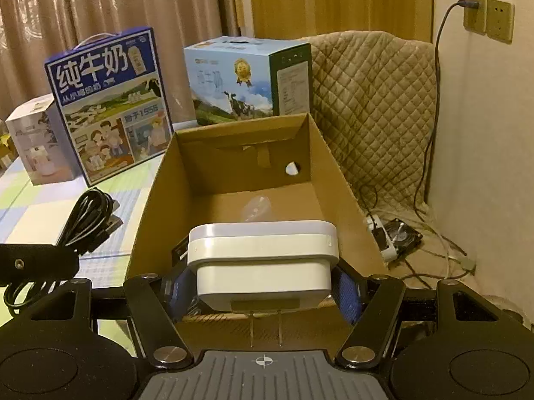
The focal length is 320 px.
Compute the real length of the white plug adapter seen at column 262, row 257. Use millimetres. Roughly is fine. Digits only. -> 54
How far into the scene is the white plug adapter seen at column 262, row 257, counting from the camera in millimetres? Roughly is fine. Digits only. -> 113
